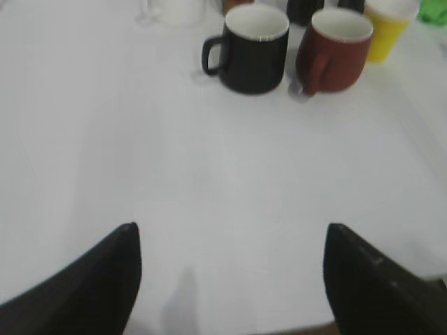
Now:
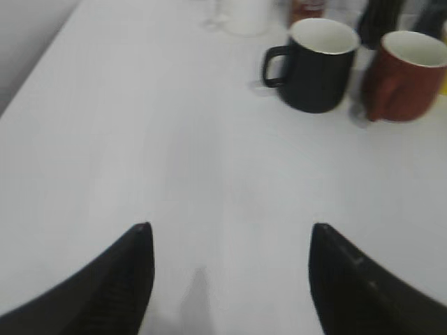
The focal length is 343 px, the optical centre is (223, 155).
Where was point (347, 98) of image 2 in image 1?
[285, 77]
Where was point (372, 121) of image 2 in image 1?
[310, 96]
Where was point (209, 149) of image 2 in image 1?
[163, 145]
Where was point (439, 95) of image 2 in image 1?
[366, 62]
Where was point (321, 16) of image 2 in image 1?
[253, 1]
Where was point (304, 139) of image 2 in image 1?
[251, 122]
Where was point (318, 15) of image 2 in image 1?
[249, 0]
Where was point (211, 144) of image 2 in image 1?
[163, 139]
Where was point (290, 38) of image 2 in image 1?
[226, 27]
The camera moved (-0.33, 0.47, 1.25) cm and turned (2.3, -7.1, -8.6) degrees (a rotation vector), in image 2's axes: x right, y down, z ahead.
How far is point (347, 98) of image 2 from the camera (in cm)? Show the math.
In image 1: (285, 77)
Lens distortion: small
With the camera's turn undone = (285, 77) rotated by (-2.3, 7.1, 8.6) degrees = (340, 103)
Parallax in x = 340 − 347 = -7 px, too small to triangulate
Depth ≈ 46.7 cm
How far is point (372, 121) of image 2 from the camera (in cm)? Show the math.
In image 1: (310, 96)
Lens distortion: small
With the camera's turn undone = (310, 96) rotated by (-2.3, 7.1, 8.6) degrees = (363, 125)
Parallax in x = 363 − 372 = -9 px, too small to triangulate
Depth ≈ 42.2 cm
